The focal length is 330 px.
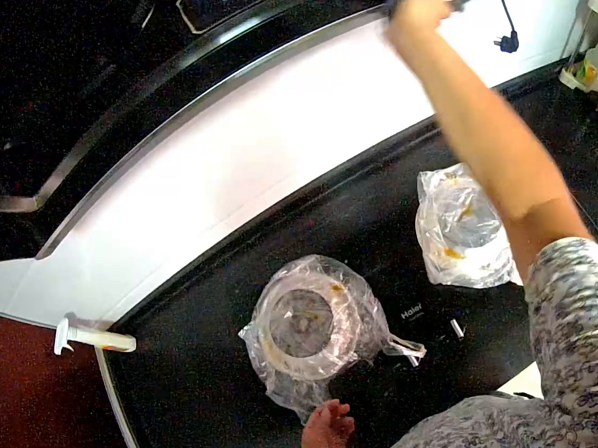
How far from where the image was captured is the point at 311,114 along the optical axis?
609mm

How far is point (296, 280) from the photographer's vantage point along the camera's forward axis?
2.246 feet

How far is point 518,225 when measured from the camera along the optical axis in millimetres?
222

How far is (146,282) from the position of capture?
30.17 inches

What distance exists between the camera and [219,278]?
82.2 centimetres

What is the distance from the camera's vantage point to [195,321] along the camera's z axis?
33.57 inches

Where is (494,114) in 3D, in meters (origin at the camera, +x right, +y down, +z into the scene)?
(0.158, -0.098, 0.227)

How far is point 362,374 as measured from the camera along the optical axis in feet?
2.036

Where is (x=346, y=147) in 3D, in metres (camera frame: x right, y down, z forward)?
(0.097, -0.164, 0.682)

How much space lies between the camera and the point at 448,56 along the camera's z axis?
0.245 m

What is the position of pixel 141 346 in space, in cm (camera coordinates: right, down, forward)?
(-49.8, 34.5, 85.3)

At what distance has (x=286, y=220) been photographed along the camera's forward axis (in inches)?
30.56
